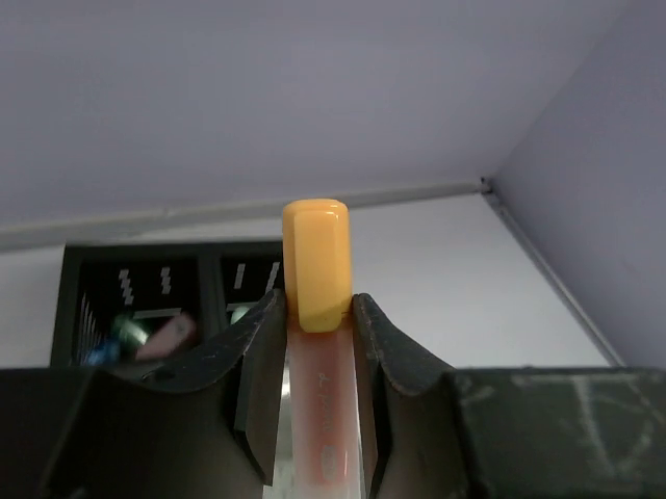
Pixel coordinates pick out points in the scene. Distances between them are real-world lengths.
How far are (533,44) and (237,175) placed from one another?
409 mm

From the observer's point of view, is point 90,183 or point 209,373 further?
point 90,183

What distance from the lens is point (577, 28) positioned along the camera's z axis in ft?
1.703

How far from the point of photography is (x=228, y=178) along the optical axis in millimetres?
499

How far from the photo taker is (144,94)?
372 mm

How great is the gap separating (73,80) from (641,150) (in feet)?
2.129

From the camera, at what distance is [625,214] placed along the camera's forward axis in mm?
555

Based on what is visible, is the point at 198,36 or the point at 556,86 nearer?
the point at 198,36

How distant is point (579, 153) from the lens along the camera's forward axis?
60.0 centimetres

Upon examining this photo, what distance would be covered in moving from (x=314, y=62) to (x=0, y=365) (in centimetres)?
39.4

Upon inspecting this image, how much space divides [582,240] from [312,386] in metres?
0.612

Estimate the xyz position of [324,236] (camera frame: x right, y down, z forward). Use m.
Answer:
(-0.004, -0.006, 0.138)

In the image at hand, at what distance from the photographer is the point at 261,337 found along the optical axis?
0.328ft

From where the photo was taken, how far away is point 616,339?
0.590 metres

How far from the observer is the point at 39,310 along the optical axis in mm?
366

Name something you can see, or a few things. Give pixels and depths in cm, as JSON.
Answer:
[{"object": "black box", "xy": [155, 277], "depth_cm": 30.7}, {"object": "orange-capped marker", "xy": [315, 266], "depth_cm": 13.8}]

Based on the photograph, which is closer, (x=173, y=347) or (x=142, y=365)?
(x=142, y=365)

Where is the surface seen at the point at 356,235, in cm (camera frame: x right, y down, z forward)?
(2.7, -2.7, 54.3)
